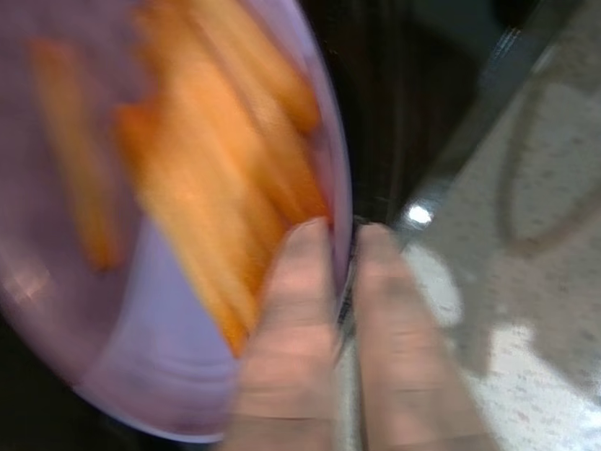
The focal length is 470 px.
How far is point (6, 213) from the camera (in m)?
0.197
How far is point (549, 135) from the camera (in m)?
0.153
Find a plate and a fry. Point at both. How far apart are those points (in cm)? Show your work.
Plate: at (117, 327), depth ≈ 19.8 cm
Fry: at (53, 58), depth ≈ 17.9 cm
Offset across the image ≈ 10.8 cm
Depth offset = 19.8 - 17.9 = 1.9 cm
Straight-line distance = sqrt(offset across the image^2 + depth offset^2) = sqrt(10.8^2 + 1.9^2) = 11.0 cm
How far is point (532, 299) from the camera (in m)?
0.172
